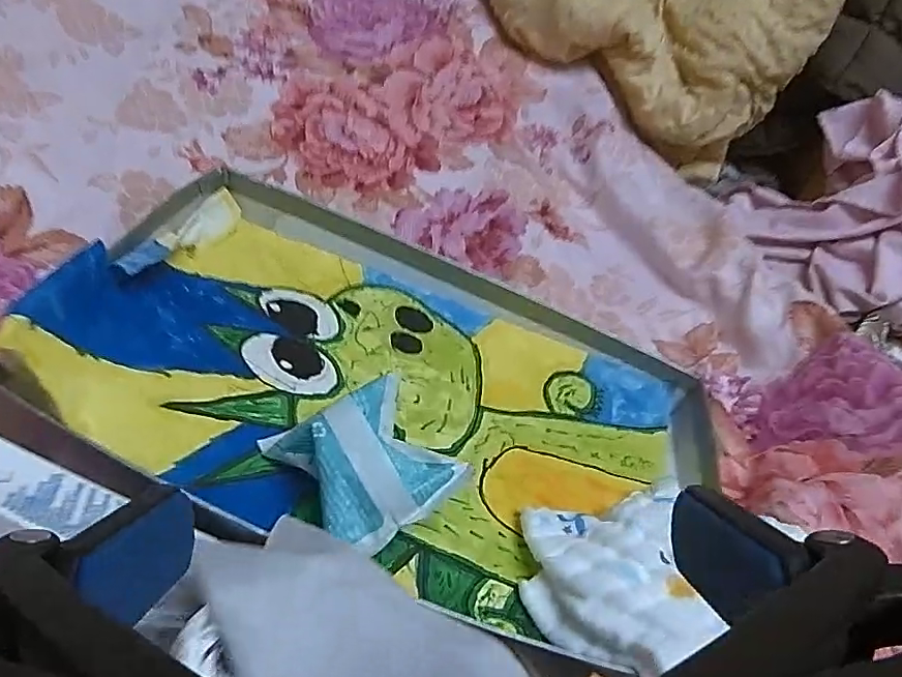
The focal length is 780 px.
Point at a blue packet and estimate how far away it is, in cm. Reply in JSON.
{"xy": [368, 475], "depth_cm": 31.8}
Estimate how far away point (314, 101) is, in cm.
63.8
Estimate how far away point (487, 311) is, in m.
0.504
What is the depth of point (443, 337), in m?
0.482
